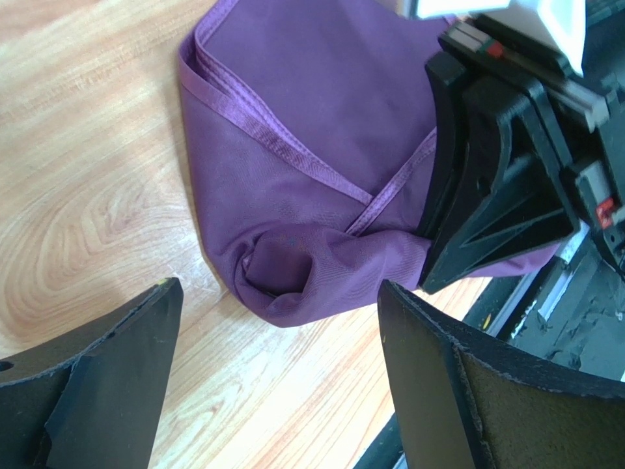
I want the one farther from the camera, the spot at pixel [409, 383] or the spot at pixel [494, 404].
A: the spot at pixel [494, 404]
B: the spot at pixel [409, 383]
=> B
I want the one farther from the camera, the spot at pixel [486, 421] or the spot at pixel [120, 63].
A: the spot at pixel [120, 63]
B: the spot at pixel [486, 421]
=> A
I want the one farther from the camera, the spot at pixel [440, 316] or the spot at pixel [333, 146].
A: the spot at pixel [440, 316]
B: the spot at pixel [333, 146]
=> B
From the camera, how far is the spot at pixel [135, 335]?
A: 0.047 m
B: 0.100 m
C: 0.212 m
=> B
Let me check the distance from the spot at pixel [135, 335] to the spot at pixel [120, 63].
A: 0.226 m
B: 0.140 m
=> B
need distance the spot at pixel [440, 316] to the spot at pixel [333, 146]
A: 0.104 m
B: 0.148 m
=> B
